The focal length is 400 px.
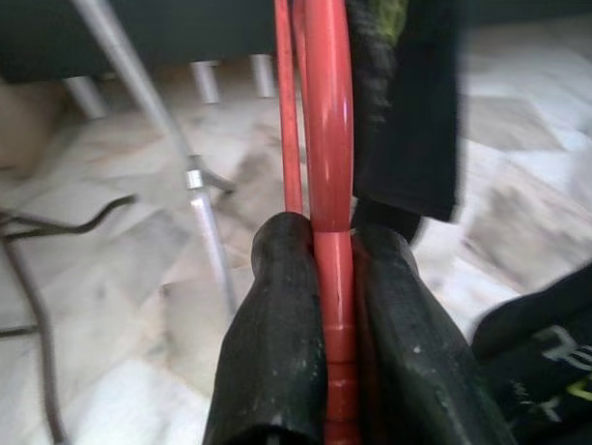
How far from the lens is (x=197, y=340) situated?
82.8cm

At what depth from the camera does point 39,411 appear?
0.764 metres

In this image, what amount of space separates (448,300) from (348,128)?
0.851 metres

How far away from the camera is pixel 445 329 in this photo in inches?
2.45

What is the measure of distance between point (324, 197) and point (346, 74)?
25 millimetres

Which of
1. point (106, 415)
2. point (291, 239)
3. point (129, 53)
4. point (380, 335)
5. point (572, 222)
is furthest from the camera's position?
point (572, 222)

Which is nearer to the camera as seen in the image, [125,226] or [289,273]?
[289,273]

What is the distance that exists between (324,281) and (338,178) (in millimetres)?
21

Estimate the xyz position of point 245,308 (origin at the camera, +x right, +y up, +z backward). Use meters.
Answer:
(-0.009, -0.015, -0.069)

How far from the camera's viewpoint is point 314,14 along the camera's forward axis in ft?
0.252

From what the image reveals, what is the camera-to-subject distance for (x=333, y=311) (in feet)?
0.250

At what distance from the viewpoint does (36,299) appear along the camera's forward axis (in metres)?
0.705

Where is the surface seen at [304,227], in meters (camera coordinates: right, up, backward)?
(0.002, -0.001, -0.092)

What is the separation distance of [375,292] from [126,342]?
0.889 metres

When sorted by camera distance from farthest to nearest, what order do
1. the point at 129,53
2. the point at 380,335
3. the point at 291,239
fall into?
the point at 129,53 > the point at 291,239 > the point at 380,335

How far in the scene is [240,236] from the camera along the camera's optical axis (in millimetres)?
978

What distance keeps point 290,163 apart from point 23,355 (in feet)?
3.124

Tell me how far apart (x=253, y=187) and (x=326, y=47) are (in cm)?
101.0

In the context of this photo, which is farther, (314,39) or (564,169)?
(564,169)

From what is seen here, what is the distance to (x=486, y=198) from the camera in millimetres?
999

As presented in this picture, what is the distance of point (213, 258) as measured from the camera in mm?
740

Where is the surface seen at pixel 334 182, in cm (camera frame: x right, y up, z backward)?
(0.8, 0.8, -8.2)
